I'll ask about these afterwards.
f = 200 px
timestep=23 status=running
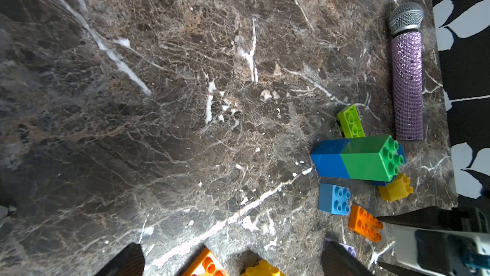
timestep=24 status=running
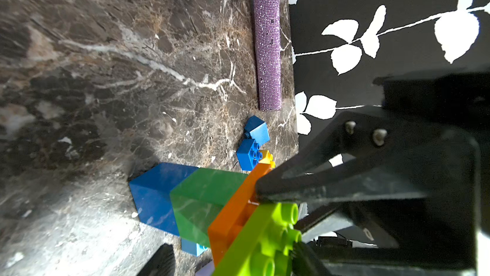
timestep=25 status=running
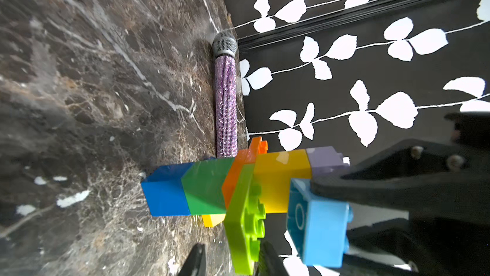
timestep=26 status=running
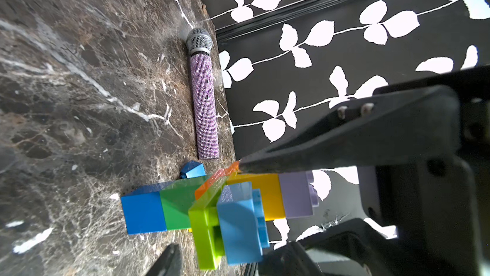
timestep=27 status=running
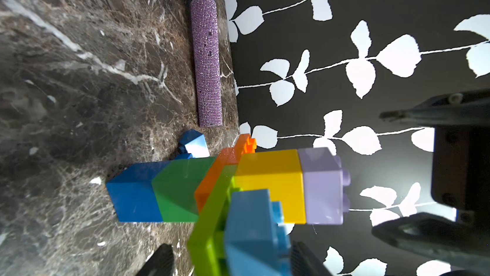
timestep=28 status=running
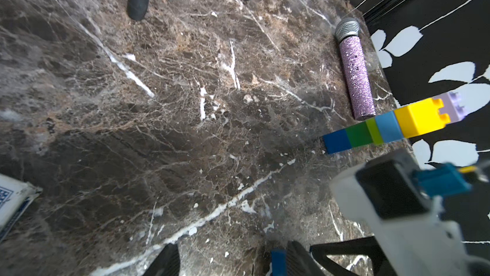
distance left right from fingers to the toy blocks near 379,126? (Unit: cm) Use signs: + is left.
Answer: -17.7
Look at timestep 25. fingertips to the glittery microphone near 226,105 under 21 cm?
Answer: Nope.
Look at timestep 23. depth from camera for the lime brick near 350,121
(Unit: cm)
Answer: 28.6
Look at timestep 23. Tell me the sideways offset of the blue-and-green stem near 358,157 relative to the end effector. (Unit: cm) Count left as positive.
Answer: -13.3
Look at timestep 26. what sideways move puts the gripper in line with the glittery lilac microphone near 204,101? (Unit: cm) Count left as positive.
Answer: +4.4
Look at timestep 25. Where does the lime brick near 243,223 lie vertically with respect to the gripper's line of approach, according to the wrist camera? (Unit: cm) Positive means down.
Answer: -0.2
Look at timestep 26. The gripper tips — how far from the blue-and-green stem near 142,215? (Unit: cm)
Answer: 10.4
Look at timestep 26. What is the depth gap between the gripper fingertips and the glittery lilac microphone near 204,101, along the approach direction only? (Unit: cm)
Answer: 27.9
